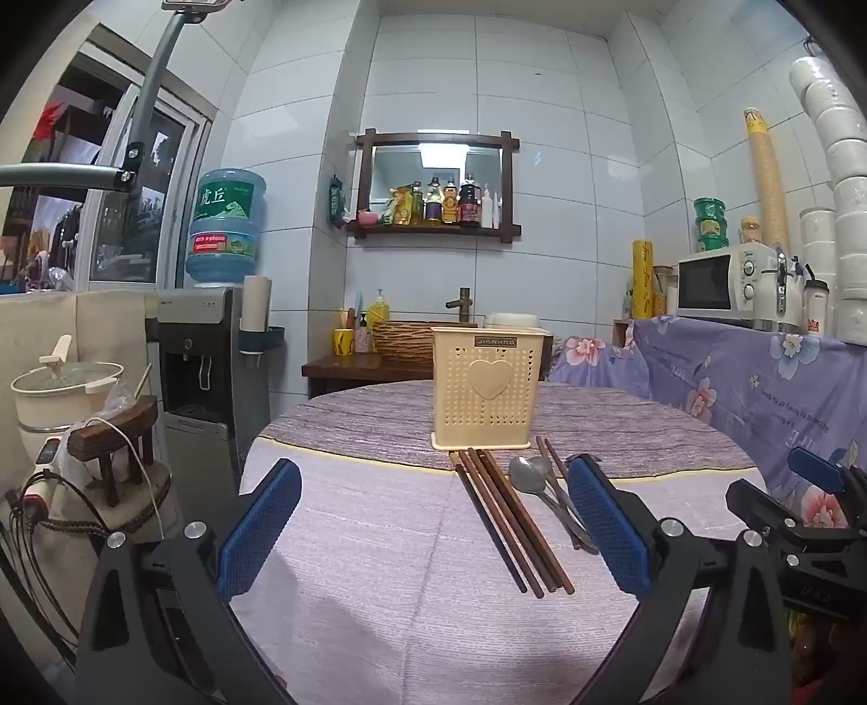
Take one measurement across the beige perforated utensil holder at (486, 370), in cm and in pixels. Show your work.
True span: about 13.1 cm
Edges: (434, 388), (535, 389)
Apparent span = sqrt((535 - 434)^2 + (389 - 388)^2) = 101 px
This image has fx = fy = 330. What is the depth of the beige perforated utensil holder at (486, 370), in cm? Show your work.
Distance = focal length * true span / apparent span = 330 * 13.1 / 101 = 42.8 cm
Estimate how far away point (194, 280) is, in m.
0.875
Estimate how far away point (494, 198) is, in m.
1.382
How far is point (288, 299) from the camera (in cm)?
107.9
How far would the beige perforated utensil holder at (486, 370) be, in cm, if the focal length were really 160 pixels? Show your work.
Distance = focal length * true span / apparent span = 160 * 13.1 / 101 = 20.8 cm
